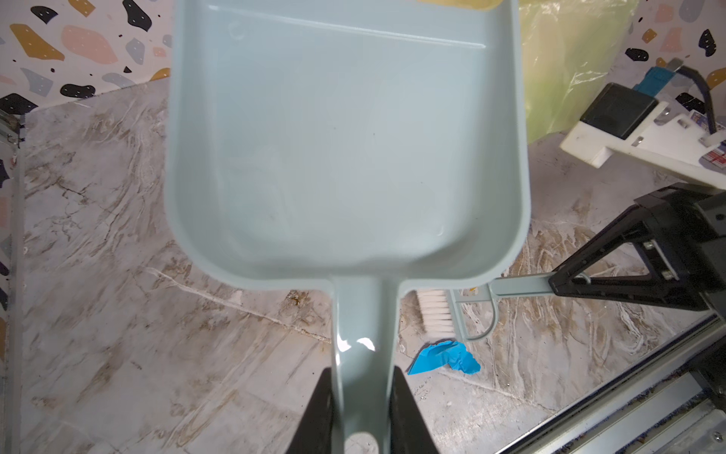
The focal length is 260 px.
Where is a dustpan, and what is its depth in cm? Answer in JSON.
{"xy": [346, 158], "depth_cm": 10.6}
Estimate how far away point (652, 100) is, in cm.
16.3
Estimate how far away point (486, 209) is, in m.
0.105
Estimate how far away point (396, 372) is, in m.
0.088
